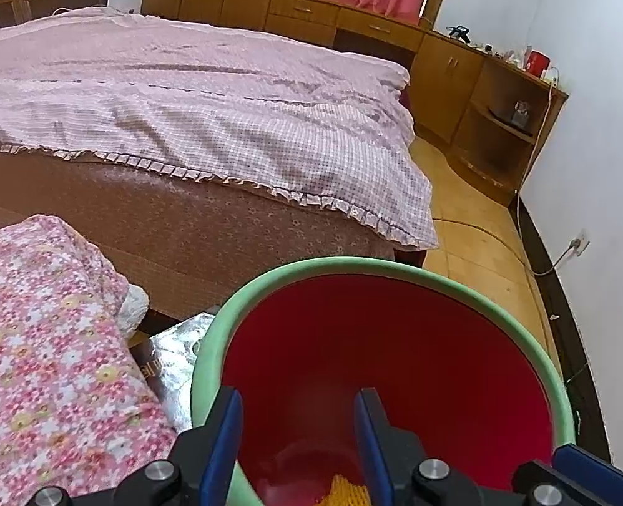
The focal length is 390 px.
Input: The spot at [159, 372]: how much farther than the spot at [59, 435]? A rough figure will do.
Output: about 28 cm
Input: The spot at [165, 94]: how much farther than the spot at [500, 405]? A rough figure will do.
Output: about 48 cm
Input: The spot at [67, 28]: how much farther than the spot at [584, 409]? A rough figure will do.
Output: about 47 cm
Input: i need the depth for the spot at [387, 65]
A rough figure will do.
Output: about 169 cm
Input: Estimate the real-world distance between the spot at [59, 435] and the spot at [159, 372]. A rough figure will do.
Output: about 29 cm
